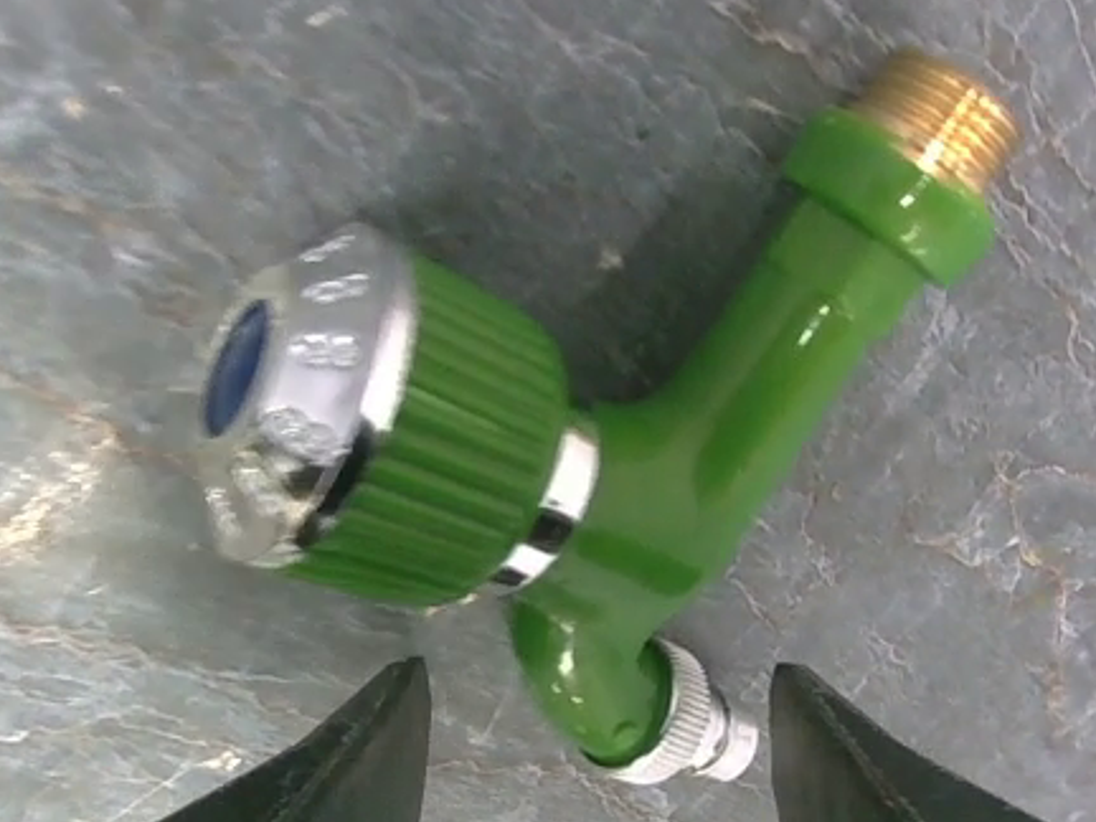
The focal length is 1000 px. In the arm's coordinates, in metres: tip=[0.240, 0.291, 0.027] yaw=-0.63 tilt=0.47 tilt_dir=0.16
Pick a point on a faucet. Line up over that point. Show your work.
Faucet: pixel (397, 452)
Spot straight below the gripper: (601, 683)
Offset right in the image: about -0.028 m
Offset up in the image: about 0.052 m
Image right, in the arm's axes = (cos(yaw), sin(yaw)) = (cos(-0.63), sin(-0.63)) = (0.808, -0.589)
Image up, in the arm's axes = (-sin(yaw), cos(yaw)) = (0.589, 0.808)
Move = offset right * image right + offset up * image up = -0.028 * (0.808, -0.589) + 0.052 * (0.589, 0.808) = (0.008, 0.059) m
Goal = tip + move = (0.240, 0.291) + (0.008, 0.059) = (0.248, 0.350) m
Length of the move = sqrt(0.008^2 + 0.059^2) = 0.060 m
Lined up before the move (within 0.02 m)? 0.060 >= 0.02, so no
